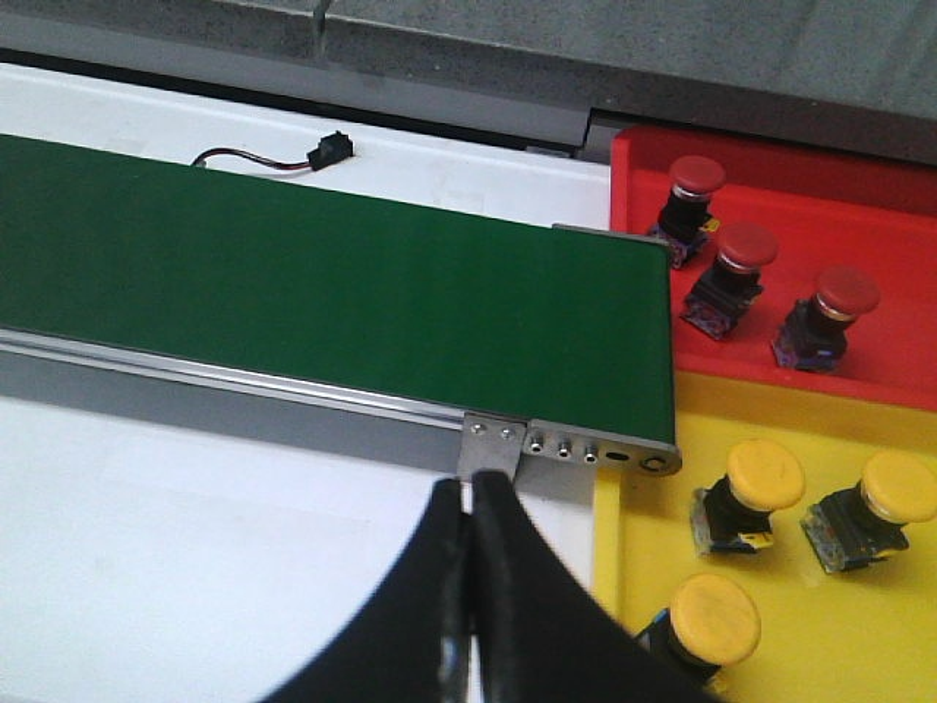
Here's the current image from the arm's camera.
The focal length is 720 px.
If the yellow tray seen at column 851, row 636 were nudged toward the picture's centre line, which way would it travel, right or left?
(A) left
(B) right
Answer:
A
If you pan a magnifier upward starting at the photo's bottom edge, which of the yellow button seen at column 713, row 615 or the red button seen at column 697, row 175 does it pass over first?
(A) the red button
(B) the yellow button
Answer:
B
